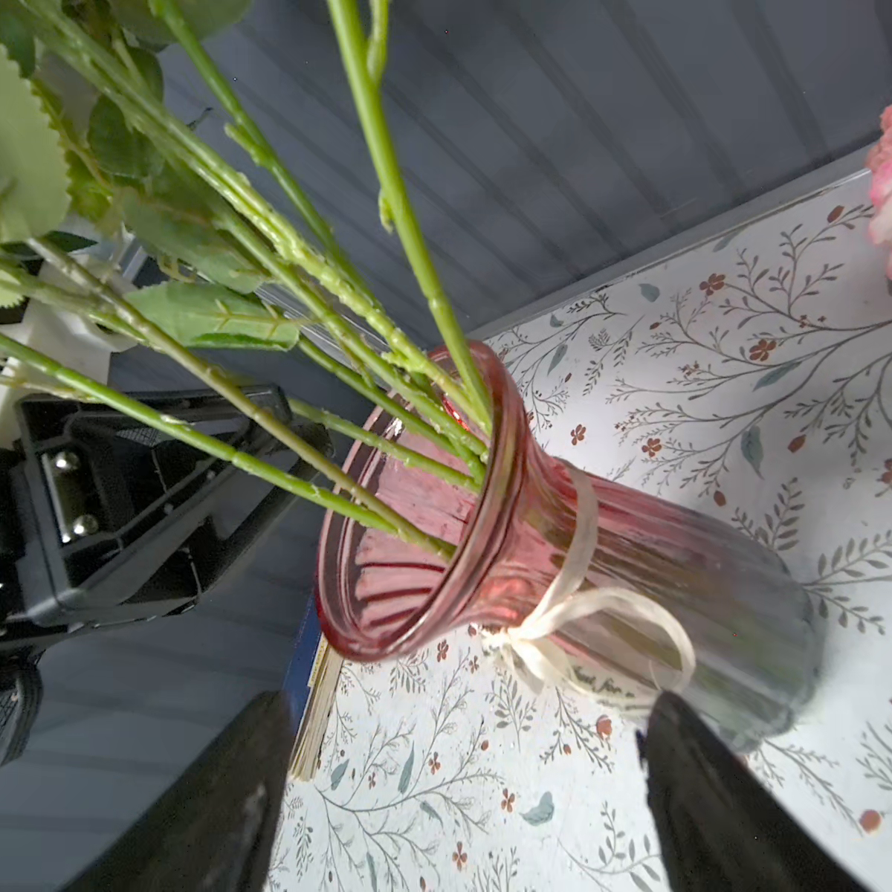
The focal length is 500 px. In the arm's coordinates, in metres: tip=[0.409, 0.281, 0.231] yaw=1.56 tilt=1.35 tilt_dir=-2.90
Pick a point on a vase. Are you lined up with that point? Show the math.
Vase: pixel (719, 592)
Where the gripper would land if it went straight down: (859, 836)
Offset right in the image ≈ 0.010 m, ignoring height (the point only appears left of the landing spot because of the viewpoint)
Offset up in the image ≈ 0.064 m
Image right, in the arm's axes = (cos(yaw), sin(yaw)) = (cos(1.56), sin(1.56)) = (0.011, 1.000)
Image up, in the arm's axes = (-sin(yaw), cos(yaw)) = (-1.000, 0.011)
Move = offset right × image right + offset up × image up = 0.010 × (0.011, 1.000) + 0.064 × (-1.000, 0.011) = (-0.064, 0.011) m
Goal = tip + move = (0.409, 0.281) + (-0.064, 0.011) = (0.345, 0.292) m
Length of the move = √((-0.064)² + 0.011²) = 0.065 m
Lined up (within 0.02 m)? 0.065 ≥ 0.02, so no
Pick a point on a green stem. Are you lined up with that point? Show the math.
Green stem: pixel (441, 472)
Where the gripper would land if it went straight down: (859, 836)
Offset right in the image ≈ -0.021 m
Offset up in the image ≈ 0.075 m
Image right, in the arm's axes = (cos(yaw), sin(yaw)) = (cos(1.56), sin(1.56)) = (0.011, 1.000)
Image up, in the arm's axes = (-sin(yaw), cos(yaw)) = (-1.000, 0.011)
Move = offset right × image right + offset up × image up = -0.021 × (0.011, 1.000) + 0.075 × (-1.000, 0.011) = (-0.075, -0.020) m
Goal = tip + move = (0.409, 0.281) + (-0.075, -0.020) = (0.334, 0.261) m
Length of the move = √((-0.075)² + (-0.020)²) = 0.078 m
Lined up (within 0.02 m)? 0.078 ≥ 0.02, so no
